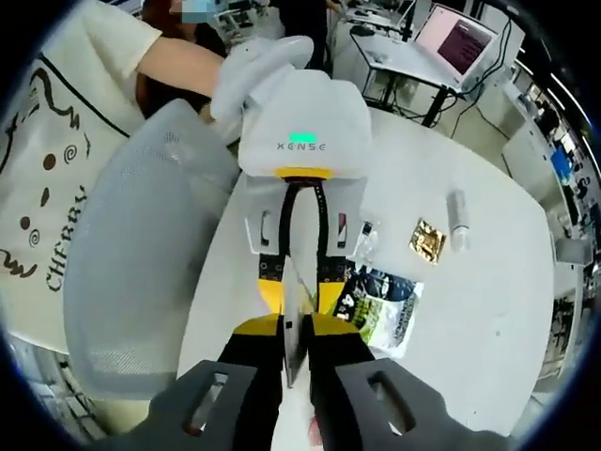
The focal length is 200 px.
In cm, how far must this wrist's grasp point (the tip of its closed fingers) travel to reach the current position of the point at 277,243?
5.5

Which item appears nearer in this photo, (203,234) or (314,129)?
(314,129)

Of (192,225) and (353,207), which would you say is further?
(192,225)

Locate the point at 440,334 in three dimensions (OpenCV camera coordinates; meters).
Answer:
(0.236, 0.175, 0.225)

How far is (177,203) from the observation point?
282 millimetres

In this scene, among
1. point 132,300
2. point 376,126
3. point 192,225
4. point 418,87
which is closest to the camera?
point 132,300

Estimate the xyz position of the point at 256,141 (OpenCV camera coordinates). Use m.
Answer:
(-0.016, -0.034, 0.074)

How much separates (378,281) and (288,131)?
253 millimetres

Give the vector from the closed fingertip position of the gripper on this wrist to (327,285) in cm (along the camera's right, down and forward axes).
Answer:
(1.4, -0.7, 3.0)

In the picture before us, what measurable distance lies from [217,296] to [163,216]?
14.8 cm

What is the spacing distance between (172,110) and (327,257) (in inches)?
10.70

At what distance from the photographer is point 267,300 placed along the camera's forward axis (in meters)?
0.162

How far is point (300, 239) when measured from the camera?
28.7 cm

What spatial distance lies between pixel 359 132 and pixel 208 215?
0.324 metres

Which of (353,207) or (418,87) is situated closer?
(353,207)

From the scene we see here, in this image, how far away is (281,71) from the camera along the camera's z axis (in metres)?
0.069

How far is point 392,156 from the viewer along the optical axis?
0.348m

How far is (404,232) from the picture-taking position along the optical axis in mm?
290

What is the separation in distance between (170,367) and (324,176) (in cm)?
36.4

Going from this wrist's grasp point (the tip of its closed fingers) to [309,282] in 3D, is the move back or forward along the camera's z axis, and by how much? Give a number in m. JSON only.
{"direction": "forward", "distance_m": 0.136}

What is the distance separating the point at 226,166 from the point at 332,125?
29.3cm

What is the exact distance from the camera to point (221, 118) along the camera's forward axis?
0.261 ft

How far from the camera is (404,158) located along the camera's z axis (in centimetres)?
34.8

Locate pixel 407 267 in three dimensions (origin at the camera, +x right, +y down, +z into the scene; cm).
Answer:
(17.1, 6.3, 26.9)

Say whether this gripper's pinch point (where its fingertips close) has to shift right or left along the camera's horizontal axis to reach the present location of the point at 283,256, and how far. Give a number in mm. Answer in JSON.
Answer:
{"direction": "left", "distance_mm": 22}

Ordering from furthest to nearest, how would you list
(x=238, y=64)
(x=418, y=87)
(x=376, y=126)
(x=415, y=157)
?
(x=418, y=87) → (x=376, y=126) → (x=415, y=157) → (x=238, y=64)

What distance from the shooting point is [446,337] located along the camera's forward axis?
22.1cm
